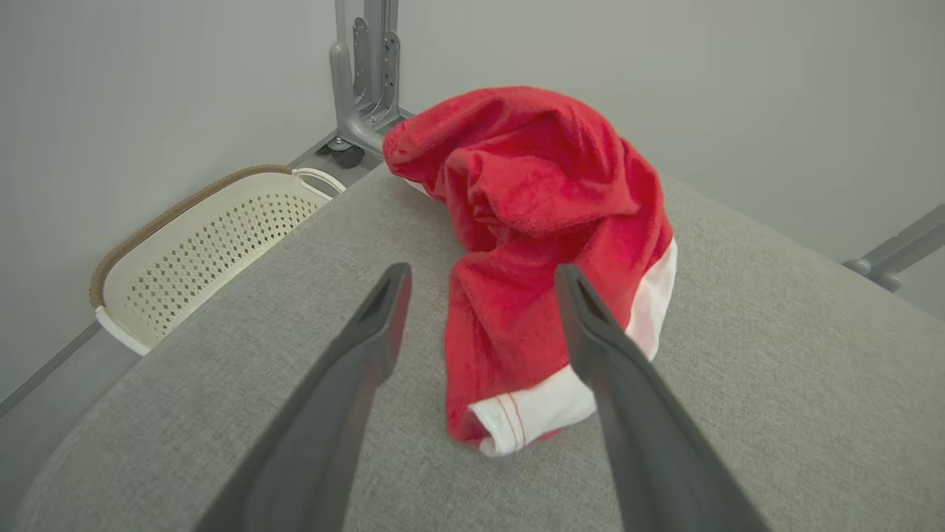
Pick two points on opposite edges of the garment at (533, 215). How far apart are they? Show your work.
Real span ≈ 15.7 cm
Opposite edges: (503, 86), (581, 420)
Apparent span = √((581 - 503)² + (420 - 86)²) = 343 px
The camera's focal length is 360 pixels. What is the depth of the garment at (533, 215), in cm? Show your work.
Distance = focal length · real span / apparent span = 360 · 15.7 / 343 = 16.5 cm
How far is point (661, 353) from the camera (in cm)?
22.0
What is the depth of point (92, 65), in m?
0.317
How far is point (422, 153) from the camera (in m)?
0.211
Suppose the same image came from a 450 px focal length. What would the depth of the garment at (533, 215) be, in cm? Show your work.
Distance = focal length · real span / apparent span = 450 · 15.7 / 343 = 20.6 cm
